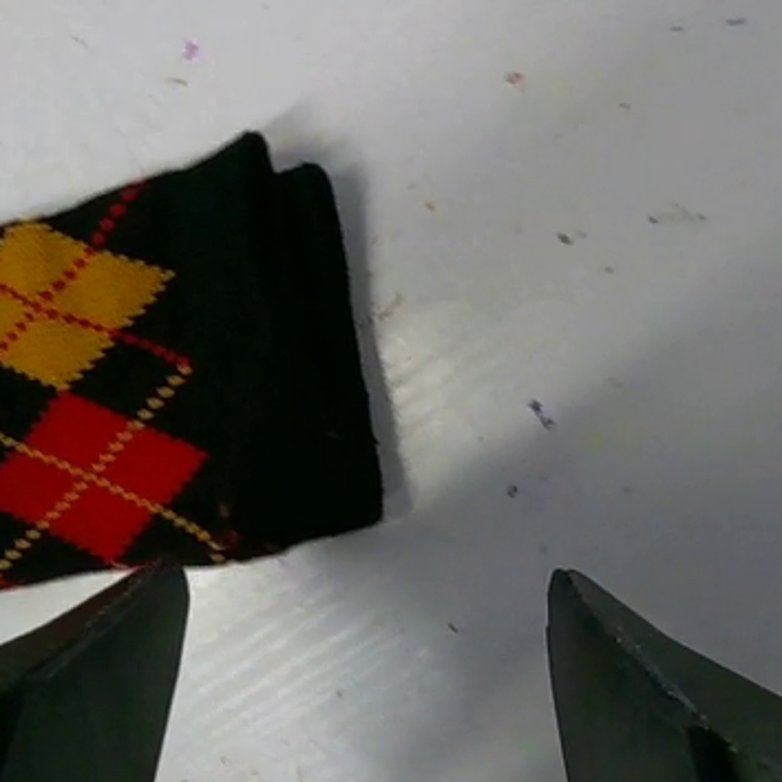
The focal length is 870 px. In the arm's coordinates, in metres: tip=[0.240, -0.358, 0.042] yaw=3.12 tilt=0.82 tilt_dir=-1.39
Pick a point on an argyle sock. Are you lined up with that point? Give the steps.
Argyle sock: pixel (104, 383)
Spot straight below the gripper: (401, 557)
Offset right in the picture: about -0.061 m
Offset up in the picture: about 0.036 m
Picture right, in the arm's axes = (cos(yaw), sin(yaw)) = (cos(3.12), sin(3.12)) = (-1.000, 0.022)
Picture up, in the arm's axes = (-sin(yaw), cos(yaw)) = (-0.022, -1.000)
Move = offset right * picture right + offset up * picture up = -0.061 * (-1.000, 0.022) + 0.036 * (-0.022, -1.000) = (0.060, -0.037) m
Target = tip + move = (0.240, -0.358) + (0.060, -0.037) = (0.300, -0.395) m
Distance to move = sqrt(0.060^2 + (-0.037)^2) = 0.070 m
Lined up (within 0.02 m)? 0.070 >= 0.02, so no
